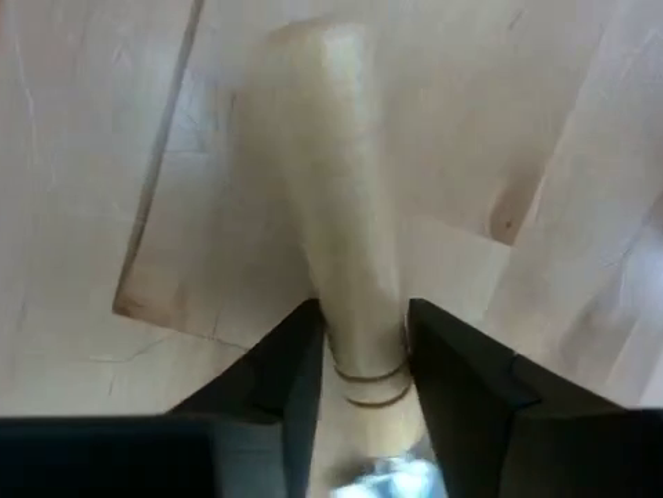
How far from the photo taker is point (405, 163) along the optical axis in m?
0.097

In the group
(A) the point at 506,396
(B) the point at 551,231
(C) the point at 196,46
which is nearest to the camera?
(A) the point at 506,396

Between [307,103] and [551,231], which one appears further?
[551,231]

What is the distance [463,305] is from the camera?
0.354 ft

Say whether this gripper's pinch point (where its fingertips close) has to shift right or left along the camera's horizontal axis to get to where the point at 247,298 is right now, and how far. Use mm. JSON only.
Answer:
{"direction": "left", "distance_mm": 29}

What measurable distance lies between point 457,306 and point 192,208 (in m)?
0.065

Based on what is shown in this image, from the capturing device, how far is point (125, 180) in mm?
90

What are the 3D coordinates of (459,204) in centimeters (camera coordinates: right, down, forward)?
(2.9, -1.0, 10.1)

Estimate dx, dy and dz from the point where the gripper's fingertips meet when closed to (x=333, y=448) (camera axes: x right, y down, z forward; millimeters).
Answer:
(-10, 32, 3)

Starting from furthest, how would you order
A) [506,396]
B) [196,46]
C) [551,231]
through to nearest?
[551,231] → [196,46] → [506,396]

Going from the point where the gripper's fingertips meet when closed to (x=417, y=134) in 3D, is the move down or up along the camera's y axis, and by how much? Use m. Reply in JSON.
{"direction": "up", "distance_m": 0.042}

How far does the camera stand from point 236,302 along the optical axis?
0.320 feet

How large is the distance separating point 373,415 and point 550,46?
0.090 meters

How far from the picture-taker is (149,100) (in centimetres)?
8.7

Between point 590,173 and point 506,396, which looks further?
point 590,173

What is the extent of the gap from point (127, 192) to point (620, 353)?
127mm

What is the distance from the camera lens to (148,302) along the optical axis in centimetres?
9.6

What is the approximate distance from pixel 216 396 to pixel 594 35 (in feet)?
0.338

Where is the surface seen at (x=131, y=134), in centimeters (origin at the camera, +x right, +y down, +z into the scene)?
(-3.9, -2.2, 8.8)

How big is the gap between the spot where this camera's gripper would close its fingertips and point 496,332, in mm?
30

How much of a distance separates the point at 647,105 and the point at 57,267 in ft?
0.439

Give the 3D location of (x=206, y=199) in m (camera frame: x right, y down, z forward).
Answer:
(-0.025, -0.010, 0.090)

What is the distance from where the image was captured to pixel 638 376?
0.121m

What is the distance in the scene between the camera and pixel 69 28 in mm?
82

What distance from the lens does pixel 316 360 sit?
8.4 cm

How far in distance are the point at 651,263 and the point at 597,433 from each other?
0.086 meters

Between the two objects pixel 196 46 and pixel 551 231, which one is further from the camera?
pixel 551 231
